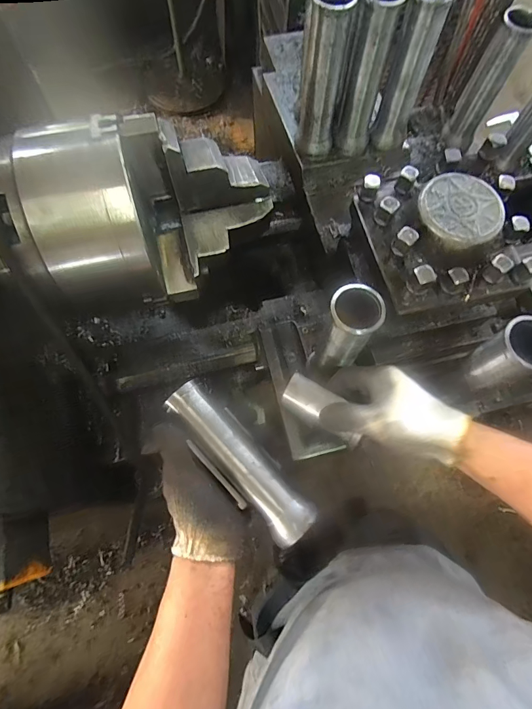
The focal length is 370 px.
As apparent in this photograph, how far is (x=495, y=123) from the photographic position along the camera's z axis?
28.41 inches

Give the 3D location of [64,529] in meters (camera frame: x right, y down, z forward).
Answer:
(-0.622, 0.543, 1.166)

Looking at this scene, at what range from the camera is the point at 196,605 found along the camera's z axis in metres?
0.34

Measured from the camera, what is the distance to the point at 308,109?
0.52 metres

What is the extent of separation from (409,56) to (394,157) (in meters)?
0.14

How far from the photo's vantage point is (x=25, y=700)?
1.05 meters

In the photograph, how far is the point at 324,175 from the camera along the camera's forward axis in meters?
0.59

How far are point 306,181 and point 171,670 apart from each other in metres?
0.62

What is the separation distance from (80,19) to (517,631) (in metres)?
2.66

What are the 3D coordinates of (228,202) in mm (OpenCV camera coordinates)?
(-42, -174, 436)

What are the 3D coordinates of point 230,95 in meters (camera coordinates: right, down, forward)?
(-0.181, -1.332, 1.961)

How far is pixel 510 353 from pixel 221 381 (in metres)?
0.41

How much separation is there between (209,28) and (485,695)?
2.42m

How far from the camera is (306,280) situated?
2.190 feet

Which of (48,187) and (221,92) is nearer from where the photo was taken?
(48,187)

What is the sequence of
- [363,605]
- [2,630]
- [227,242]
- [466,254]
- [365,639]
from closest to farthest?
[365,639] < [363,605] < [466,254] < [227,242] < [2,630]

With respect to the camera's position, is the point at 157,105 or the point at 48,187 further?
the point at 157,105

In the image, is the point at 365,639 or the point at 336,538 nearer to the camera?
the point at 365,639

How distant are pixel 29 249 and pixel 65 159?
0.292 ft

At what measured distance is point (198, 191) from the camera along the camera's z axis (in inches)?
16.51

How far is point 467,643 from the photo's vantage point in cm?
24.5

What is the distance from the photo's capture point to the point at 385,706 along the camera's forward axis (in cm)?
22.2

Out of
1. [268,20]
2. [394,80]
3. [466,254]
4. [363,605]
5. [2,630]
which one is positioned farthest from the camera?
[268,20]
